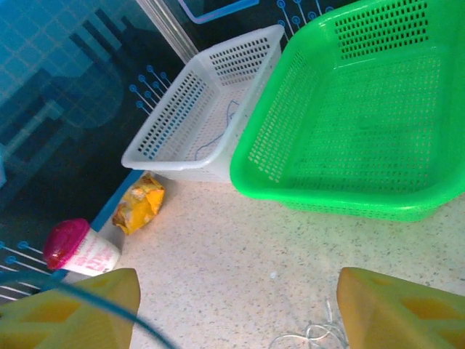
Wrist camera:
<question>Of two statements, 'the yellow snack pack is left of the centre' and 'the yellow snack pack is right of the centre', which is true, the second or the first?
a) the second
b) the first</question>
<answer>b) the first</answer>
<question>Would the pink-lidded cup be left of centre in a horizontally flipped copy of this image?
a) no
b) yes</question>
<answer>a) no</answer>
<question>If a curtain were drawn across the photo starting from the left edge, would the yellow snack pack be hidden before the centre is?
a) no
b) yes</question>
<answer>b) yes</answer>
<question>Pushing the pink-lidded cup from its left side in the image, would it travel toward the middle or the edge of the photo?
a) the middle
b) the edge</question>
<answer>a) the middle</answer>
